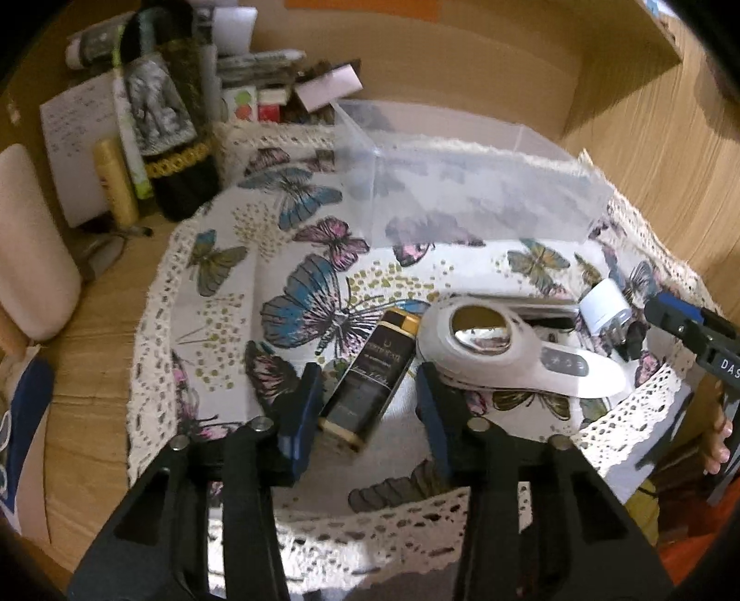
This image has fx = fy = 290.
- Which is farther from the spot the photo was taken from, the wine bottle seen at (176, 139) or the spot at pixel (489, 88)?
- The spot at pixel (489, 88)
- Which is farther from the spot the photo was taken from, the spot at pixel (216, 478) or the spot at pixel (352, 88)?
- The spot at pixel (352, 88)
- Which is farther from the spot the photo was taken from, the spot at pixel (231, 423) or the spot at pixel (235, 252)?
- The spot at pixel (235, 252)
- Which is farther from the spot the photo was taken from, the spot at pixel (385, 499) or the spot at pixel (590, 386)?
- The spot at pixel (590, 386)
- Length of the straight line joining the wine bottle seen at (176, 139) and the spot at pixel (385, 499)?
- About 10.6 inches
